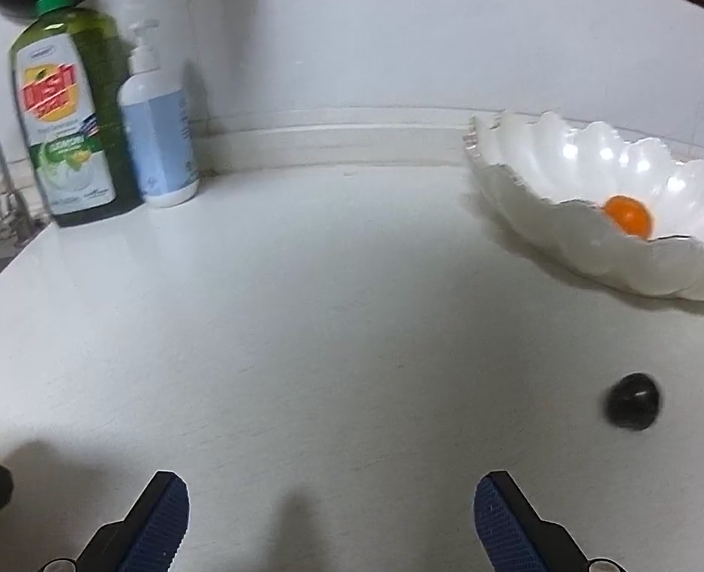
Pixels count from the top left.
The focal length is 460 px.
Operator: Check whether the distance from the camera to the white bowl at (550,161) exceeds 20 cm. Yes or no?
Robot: Yes
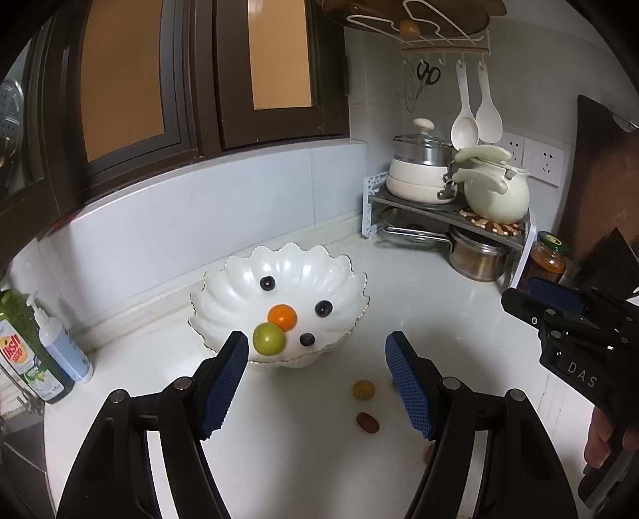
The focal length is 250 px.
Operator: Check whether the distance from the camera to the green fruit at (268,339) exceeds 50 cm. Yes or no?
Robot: No
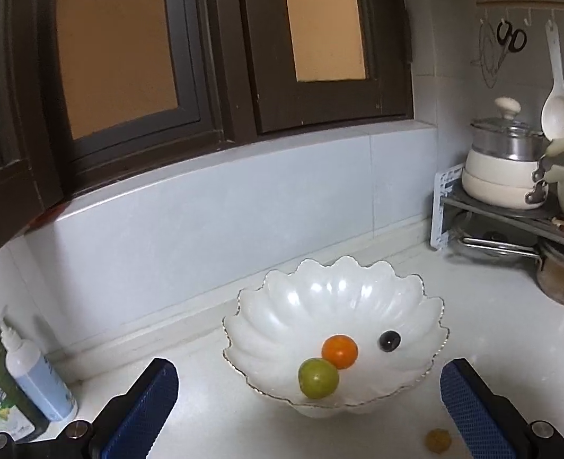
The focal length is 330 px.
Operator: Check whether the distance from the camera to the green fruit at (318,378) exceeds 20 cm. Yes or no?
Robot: Yes
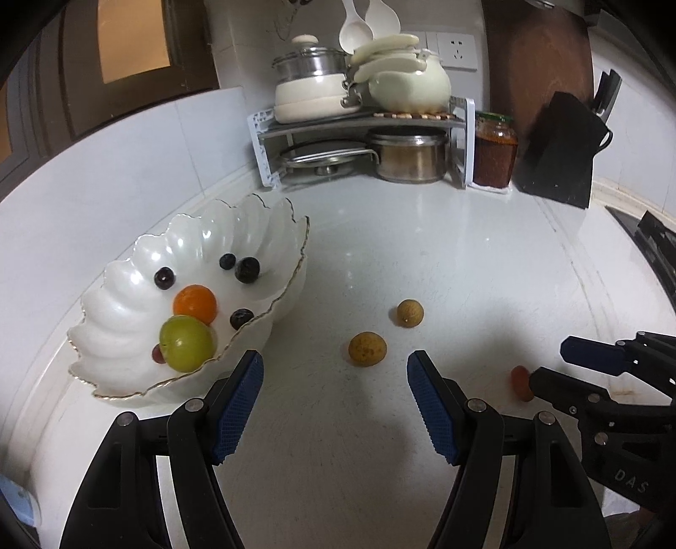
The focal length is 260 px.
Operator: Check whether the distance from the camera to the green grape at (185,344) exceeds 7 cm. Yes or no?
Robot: Yes
